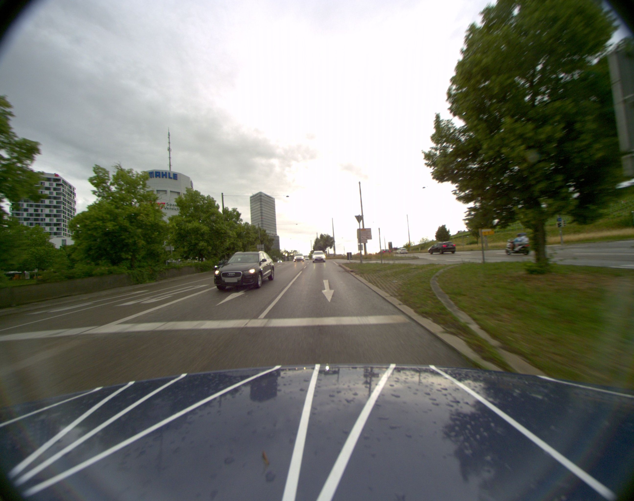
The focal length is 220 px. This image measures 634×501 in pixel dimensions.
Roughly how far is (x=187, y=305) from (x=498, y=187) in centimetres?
1140

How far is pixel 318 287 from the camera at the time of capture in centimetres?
949

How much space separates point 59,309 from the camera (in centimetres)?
896

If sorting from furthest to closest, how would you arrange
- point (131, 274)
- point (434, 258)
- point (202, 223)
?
1. point (202, 223)
2. point (434, 258)
3. point (131, 274)

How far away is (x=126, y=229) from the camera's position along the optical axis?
13682 millimetres

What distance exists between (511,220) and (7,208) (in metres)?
20.3

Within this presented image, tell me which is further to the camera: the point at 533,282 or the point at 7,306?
the point at 7,306

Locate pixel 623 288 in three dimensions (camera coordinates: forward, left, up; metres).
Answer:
(5.47, -7.50, -0.87)

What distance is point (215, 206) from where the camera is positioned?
27006 millimetres

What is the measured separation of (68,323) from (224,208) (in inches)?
1174

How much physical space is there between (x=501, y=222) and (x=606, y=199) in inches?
105

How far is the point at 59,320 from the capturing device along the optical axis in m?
6.75

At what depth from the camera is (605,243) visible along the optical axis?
2159 cm

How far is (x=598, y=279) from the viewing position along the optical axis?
6535 mm

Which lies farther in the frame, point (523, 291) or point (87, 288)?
point (87, 288)

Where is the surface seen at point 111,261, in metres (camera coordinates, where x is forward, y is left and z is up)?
(16.39, 15.23, -0.61)

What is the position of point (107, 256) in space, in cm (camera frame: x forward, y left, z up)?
(1494, 1414, -25)

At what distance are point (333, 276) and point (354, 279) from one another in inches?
76.0

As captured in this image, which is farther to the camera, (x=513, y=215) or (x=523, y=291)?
(x=513, y=215)

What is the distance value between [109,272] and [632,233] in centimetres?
5035

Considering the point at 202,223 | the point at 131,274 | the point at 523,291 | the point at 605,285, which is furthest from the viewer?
the point at 202,223

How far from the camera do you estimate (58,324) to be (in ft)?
20.3

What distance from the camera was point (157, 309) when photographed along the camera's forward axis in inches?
276
